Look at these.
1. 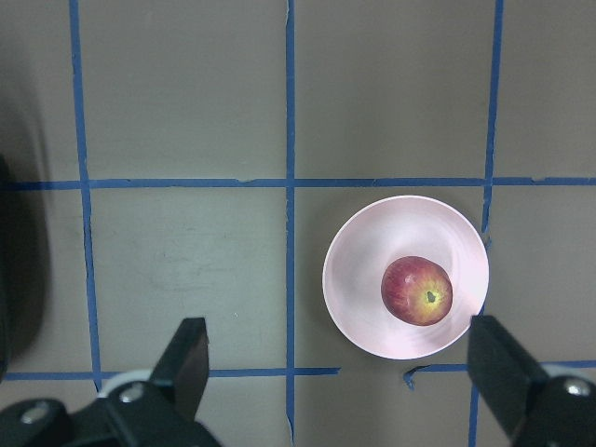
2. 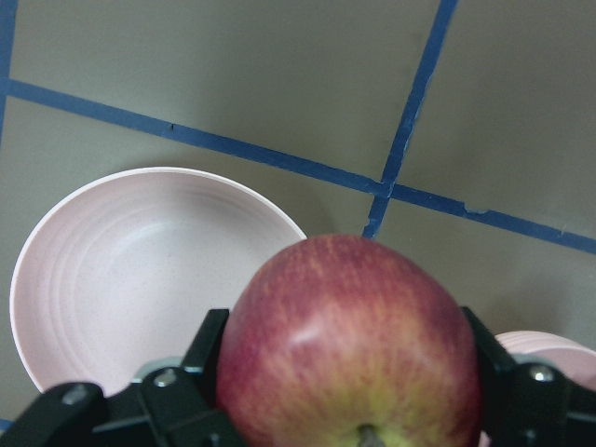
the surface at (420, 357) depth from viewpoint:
104 mm
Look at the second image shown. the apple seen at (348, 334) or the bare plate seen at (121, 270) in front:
the apple
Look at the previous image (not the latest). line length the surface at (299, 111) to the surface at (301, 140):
33 mm
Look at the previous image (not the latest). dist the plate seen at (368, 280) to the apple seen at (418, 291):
78 mm
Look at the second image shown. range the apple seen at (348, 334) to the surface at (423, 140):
198 mm
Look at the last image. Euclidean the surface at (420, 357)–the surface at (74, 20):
260 mm
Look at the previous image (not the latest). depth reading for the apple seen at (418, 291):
465 mm
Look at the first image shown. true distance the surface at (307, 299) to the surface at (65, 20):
417 mm
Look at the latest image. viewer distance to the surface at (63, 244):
266 mm
